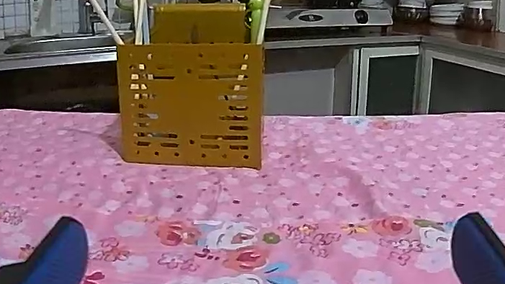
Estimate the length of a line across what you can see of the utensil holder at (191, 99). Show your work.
Actual size ~ 15.1 cm
Edge pixels: (119, 105), (262, 105)
Apparent size = 262 - 119 = 143 px
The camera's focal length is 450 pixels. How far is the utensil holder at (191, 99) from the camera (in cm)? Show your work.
Distance from the camera = focal length * actual size / apparent size = 450 * 15.1 / 143 = 47.5 cm
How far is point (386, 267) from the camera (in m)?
0.284
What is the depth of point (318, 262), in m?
0.295
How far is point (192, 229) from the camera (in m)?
0.335
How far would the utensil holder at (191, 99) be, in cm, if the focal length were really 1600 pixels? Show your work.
Distance from the camera = focal length * actual size / apparent size = 1600 * 15.1 / 143 = 169.0 cm
